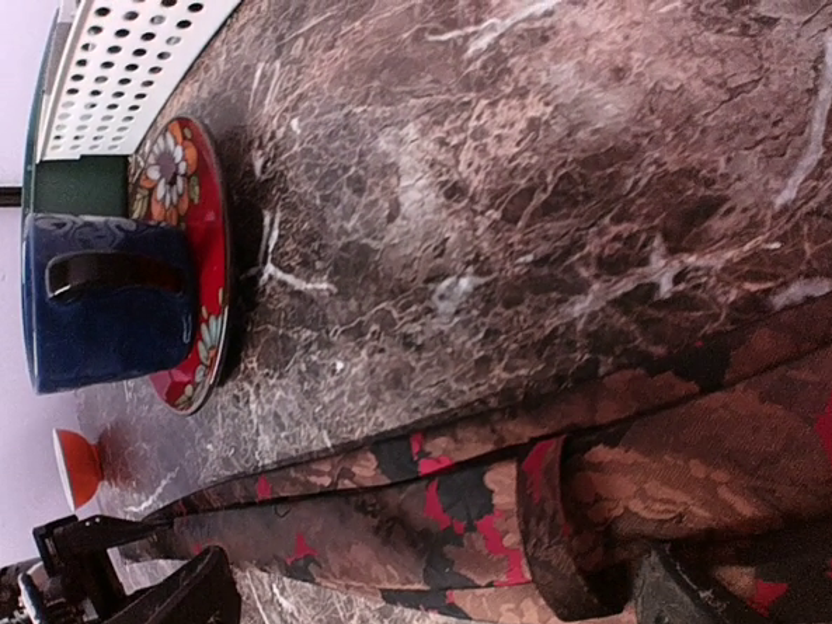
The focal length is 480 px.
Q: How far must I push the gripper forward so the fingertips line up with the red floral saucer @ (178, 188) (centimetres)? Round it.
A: Estimated 18 centimetres.
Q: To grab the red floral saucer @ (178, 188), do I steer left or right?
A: Hmm, left.
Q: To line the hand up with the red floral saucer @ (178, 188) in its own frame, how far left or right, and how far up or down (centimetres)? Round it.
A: Go 15 centimetres left and 6 centimetres up.
